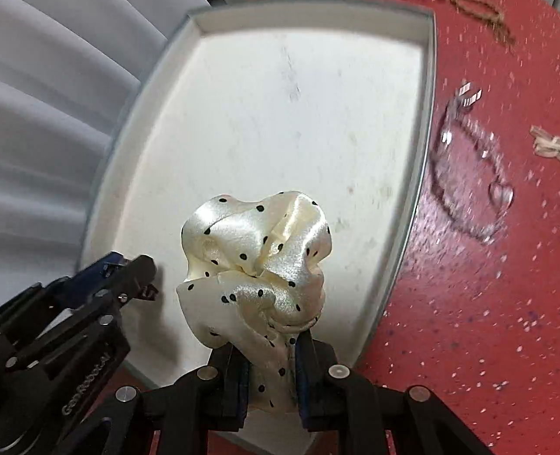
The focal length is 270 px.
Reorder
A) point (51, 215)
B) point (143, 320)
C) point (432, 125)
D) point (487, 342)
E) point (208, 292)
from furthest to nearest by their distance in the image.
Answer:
point (51, 215)
point (143, 320)
point (432, 125)
point (487, 342)
point (208, 292)

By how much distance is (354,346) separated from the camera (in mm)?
131

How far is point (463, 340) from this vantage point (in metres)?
0.115

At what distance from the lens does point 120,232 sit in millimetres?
199

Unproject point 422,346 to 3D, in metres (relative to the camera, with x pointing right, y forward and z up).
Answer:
(0.080, 0.122, -0.063)

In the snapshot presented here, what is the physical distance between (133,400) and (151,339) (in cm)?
13.4

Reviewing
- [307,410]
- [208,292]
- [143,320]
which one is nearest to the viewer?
[307,410]

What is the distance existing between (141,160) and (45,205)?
0.211 meters

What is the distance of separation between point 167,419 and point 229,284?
49mm

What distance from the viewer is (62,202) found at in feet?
1.001

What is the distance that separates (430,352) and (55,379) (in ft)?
0.586

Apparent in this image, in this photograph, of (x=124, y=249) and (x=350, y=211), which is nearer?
(x=350, y=211)

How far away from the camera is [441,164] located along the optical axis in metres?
0.135

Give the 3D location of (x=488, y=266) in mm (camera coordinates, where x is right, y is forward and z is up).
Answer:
(119, 118, -18)

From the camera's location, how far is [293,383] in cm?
8.6

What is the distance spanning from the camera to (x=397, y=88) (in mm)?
147

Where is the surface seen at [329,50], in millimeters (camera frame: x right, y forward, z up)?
(37, 165, 132)

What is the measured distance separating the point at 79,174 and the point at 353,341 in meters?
0.396

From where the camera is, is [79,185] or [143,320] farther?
[79,185]

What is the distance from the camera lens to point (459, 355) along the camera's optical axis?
11.4cm

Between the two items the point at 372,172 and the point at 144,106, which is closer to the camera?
the point at 372,172

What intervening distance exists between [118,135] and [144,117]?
29 millimetres

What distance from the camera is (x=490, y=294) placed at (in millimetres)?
114
